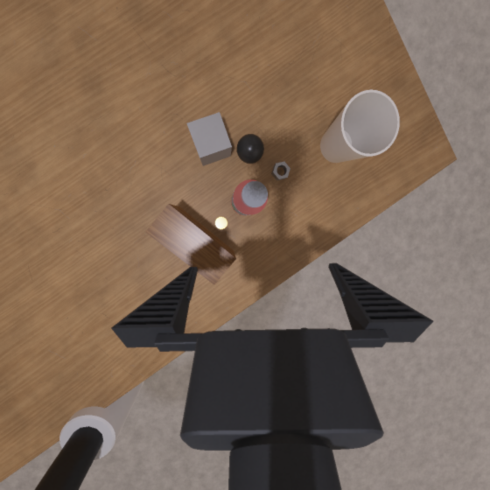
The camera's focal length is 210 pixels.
How far must I push the gripper forward so the fingertips line up with the coin at <221, 222>? Use a full sentence. Along where the gripper points, the separation between its tips and the coin at <221, 222> is 0.185 m.
is the block at <192, 242> more right than the gripper fingers No
Is the nut at <283, 167> at a distance of less than 0.1 m from the tips of the gripper fingers? No
